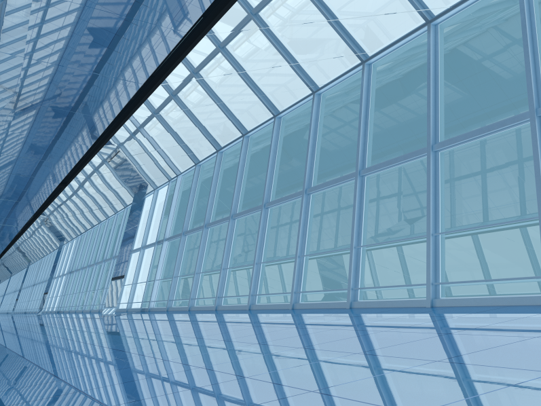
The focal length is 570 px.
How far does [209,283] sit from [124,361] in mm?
28807

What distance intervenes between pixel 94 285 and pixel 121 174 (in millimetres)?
35981

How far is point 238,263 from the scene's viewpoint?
35922 millimetres

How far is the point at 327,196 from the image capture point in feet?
136

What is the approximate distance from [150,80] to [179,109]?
6.84 ft

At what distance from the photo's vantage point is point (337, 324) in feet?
26.2

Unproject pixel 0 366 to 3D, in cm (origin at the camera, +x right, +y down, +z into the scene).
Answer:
(-345, 199, 819)

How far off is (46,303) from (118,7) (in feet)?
114

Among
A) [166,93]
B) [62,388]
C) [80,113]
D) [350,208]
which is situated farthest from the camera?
[350,208]

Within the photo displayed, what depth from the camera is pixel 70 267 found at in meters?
38.8

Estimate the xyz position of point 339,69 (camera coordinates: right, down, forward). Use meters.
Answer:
(1.42, -2.66, 11.53)

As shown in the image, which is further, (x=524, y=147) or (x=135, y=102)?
(x=524, y=147)

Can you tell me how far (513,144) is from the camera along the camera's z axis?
51.8m

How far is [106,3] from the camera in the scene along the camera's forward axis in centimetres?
622

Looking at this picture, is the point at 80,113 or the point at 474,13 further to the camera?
the point at 474,13

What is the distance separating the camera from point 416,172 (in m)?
47.2

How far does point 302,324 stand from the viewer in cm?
863

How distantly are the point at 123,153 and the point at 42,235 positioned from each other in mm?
18688

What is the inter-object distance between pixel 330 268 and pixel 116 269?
64.1ft

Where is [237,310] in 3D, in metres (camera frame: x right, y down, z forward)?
(-0.74, 2.32, 14.24)

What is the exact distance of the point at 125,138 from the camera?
12111 mm

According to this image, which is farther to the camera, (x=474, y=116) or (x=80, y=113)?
(x=474, y=116)

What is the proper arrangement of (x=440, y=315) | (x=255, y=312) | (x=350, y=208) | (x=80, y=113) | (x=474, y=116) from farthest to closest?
(x=474, y=116) → (x=350, y=208) → (x=255, y=312) → (x=80, y=113) → (x=440, y=315)
